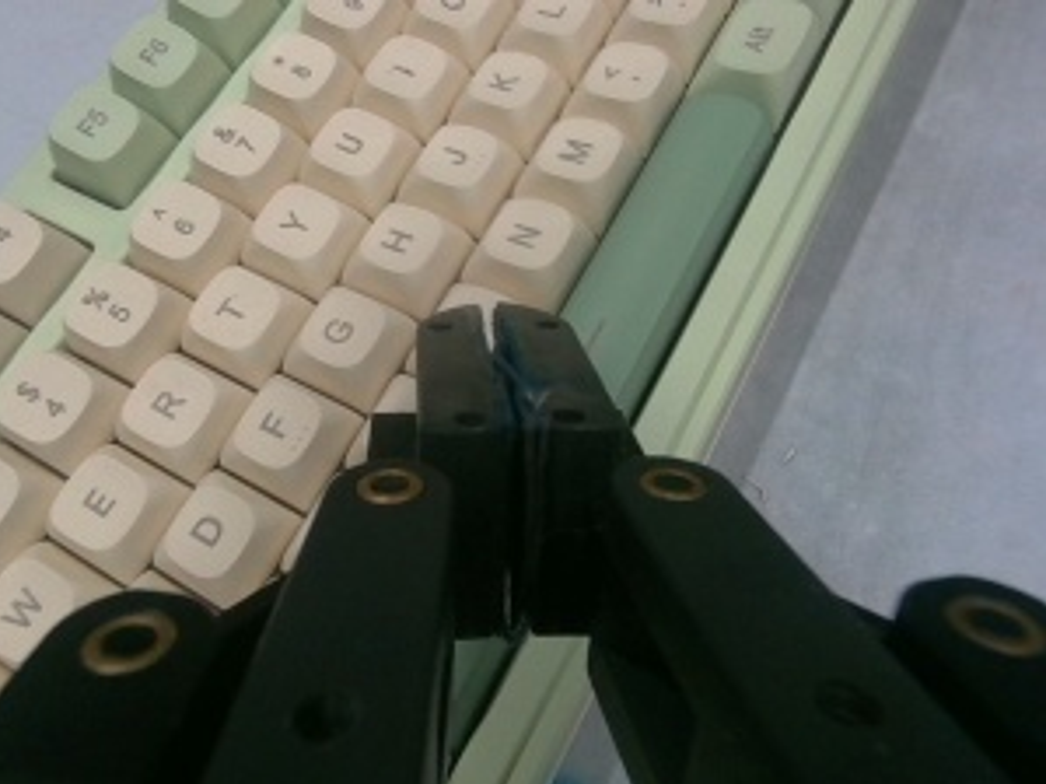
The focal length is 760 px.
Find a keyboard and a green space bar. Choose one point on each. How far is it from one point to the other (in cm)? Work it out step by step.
Keyboard: pixel (327, 166), depth ~ 13.6 cm
Green space bar: pixel (652, 267), depth ~ 12.0 cm
Gap across the image ~ 5.8 cm
Depth gap = 13.6 - 12.0 = 1.6 cm
Total distance = sqrt(gap across the image**2 + depth gap**2) = sqrt(5.8**2 + 1.6**2) = 6.0 cm
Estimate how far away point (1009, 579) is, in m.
0.120
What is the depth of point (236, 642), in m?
0.065
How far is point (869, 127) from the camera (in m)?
0.156
